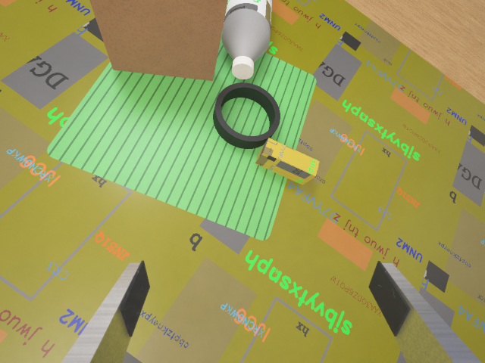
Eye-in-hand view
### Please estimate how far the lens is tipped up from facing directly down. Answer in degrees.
22 deg

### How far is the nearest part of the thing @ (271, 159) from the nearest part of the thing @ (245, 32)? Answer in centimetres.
9.9 cm

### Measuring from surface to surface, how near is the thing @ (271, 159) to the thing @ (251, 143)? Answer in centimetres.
0.5 cm

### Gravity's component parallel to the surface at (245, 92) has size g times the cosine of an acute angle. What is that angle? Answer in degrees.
0 deg

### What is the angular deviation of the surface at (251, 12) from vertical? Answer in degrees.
89 deg

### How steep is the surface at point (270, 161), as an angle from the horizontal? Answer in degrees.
90 deg

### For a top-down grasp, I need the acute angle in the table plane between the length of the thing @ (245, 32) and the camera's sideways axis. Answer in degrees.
85 deg

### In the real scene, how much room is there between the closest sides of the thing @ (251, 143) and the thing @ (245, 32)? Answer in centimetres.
0.7 cm

